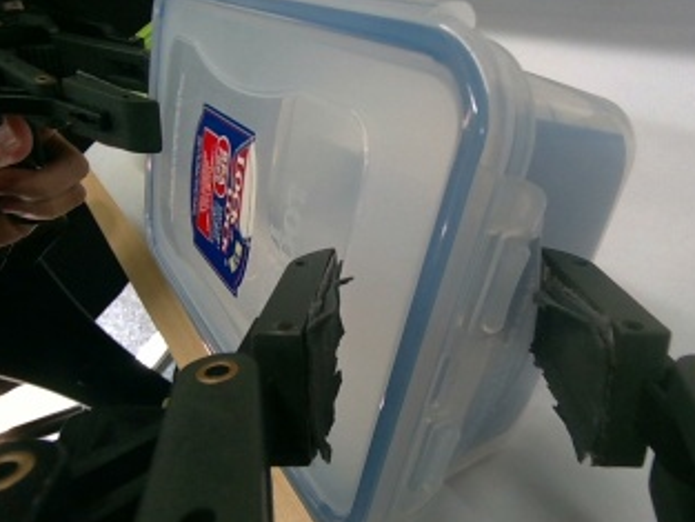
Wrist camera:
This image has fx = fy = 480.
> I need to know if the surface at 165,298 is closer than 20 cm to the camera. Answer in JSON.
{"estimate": false}
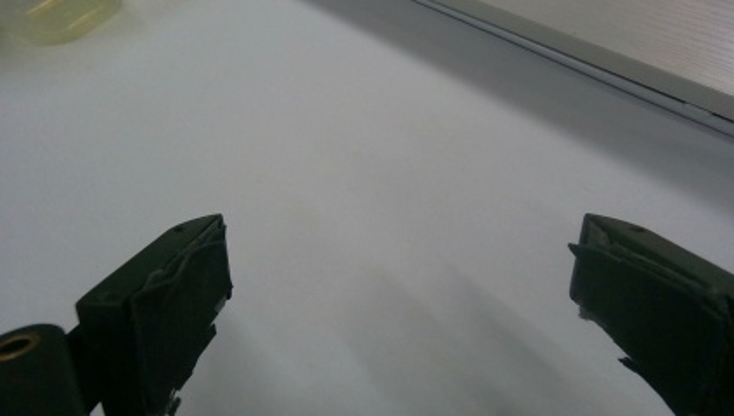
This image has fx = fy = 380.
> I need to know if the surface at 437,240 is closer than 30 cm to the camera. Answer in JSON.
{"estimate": true}
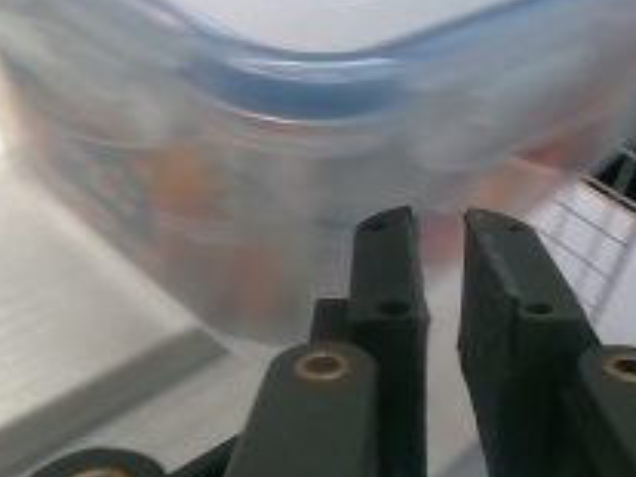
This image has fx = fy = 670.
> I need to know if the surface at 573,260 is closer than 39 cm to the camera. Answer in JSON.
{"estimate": false}
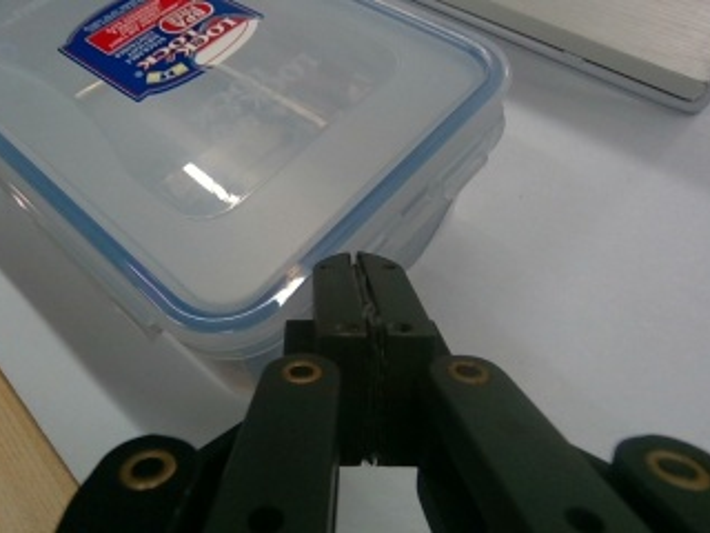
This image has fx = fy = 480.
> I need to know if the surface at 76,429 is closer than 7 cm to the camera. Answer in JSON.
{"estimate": false}
